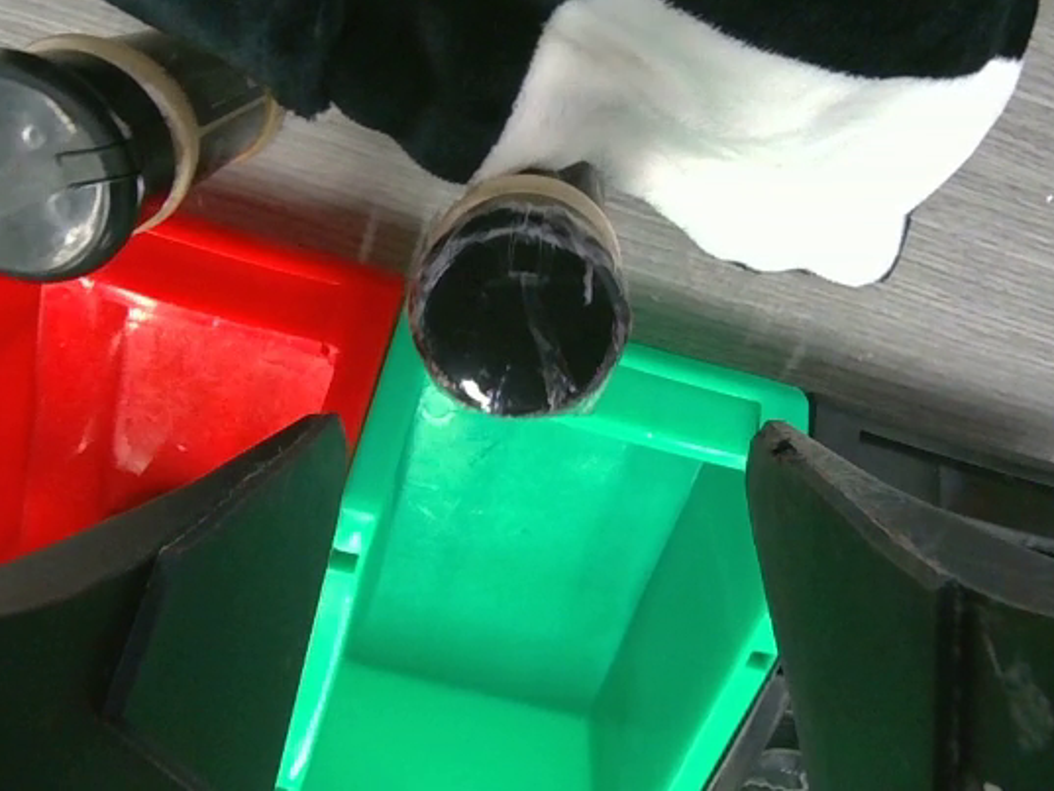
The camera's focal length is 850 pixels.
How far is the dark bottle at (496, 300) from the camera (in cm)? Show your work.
Actual span: about 3.9 cm
Opposite edges: (408, 317), (620, 278)
Span in the image = sqrt((620 - 408)^2 + (317 - 278)^2) = 216 px
Depth = focal length * actual span / span in the image = 850 * 3.9 / 216 = 15.3 cm
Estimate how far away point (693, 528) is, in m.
0.282
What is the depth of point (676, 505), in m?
0.296
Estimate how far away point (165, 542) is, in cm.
8.7
